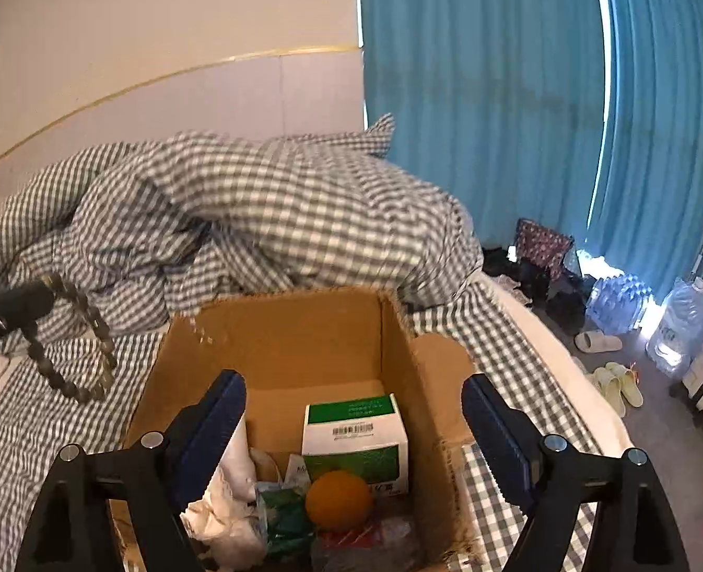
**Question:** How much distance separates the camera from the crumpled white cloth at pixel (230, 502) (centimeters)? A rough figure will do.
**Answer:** 23 cm

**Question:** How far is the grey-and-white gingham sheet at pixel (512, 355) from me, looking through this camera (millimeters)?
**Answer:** 419 mm

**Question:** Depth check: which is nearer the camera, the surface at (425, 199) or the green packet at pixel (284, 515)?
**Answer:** the green packet at pixel (284, 515)

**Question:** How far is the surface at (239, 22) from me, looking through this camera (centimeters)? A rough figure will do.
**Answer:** 91 cm

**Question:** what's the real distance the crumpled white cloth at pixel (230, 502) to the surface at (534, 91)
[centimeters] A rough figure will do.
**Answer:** 194 cm

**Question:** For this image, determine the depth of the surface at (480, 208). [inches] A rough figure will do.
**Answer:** 65 in

